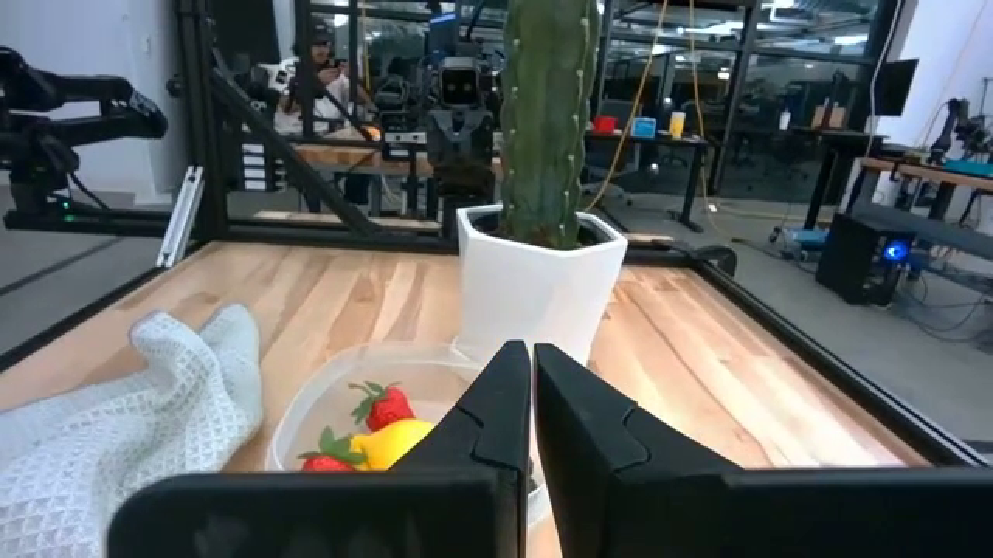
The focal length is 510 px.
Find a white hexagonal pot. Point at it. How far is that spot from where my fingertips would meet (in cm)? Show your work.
Where the fingertips would meet: pixel (542, 364), depth ~ 10.9 cm
White hexagonal pot: pixel (536, 289), depth ~ 38.6 cm
Ahead = object depth - fingertip depth = 38.6 - 10.9 = 27.7 cm
Right of the fingertips ~ 2.2 cm
Down from the fingertips ~ -1.1 cm
Total distance = sqrt(ahead**2 + right**2 + down**2) = sqrt(27.7**2 + 2.2**2 + (-1.1)**2) = 27.8 cm
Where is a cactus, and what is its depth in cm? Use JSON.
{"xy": [553, 25], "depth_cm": 34.7}
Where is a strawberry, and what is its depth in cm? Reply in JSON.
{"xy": [384, 408], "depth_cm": 33.6}
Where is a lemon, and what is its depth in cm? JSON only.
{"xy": [384, 444], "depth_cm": 28.8}
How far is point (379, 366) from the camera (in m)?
0.384
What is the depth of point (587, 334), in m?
0.436
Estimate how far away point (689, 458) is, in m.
0.062
